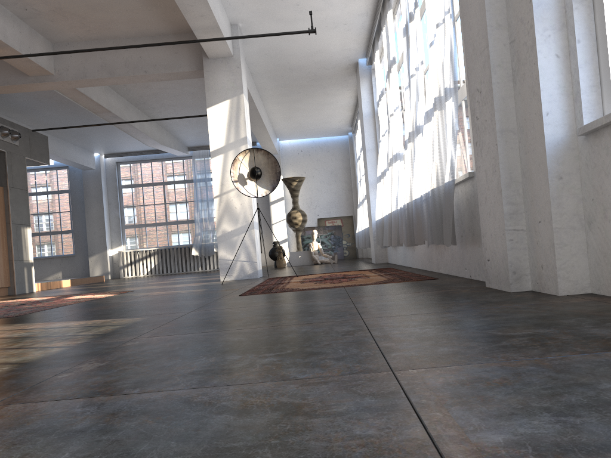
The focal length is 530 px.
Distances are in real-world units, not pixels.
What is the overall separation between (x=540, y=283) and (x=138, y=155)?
15.8m

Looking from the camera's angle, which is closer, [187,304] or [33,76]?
[187,304]

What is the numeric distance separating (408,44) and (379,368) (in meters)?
5.49

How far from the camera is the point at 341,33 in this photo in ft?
29.2

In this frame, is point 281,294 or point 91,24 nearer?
point 281,294

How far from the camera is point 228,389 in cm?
140

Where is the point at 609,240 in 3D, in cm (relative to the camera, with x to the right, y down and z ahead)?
(138, 0, 258)

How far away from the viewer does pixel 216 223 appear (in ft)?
26.8

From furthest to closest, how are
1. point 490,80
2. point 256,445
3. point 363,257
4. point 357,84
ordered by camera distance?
point 363,257, point 357,84, point 490,80, point 256,445

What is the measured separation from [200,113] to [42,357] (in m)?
11.6

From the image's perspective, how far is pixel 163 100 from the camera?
11.8 m

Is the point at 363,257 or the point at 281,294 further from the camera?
the point at 363,257

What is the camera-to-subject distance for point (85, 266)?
17.0m

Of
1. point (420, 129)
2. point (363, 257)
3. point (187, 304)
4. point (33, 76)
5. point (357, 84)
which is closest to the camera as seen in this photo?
point (187, 304)

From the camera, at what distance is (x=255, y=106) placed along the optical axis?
11.1m

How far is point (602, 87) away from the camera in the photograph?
2.73 metres

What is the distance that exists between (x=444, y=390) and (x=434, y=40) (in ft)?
14.1

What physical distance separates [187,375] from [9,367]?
890 millimetres

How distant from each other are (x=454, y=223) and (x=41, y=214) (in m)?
16.2

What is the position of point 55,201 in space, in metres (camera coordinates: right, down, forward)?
(-8.76, -1.26, 17.01)

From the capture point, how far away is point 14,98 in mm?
10773

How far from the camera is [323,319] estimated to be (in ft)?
8.64

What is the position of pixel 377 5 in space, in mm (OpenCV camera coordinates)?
(742, -3557, 7977)
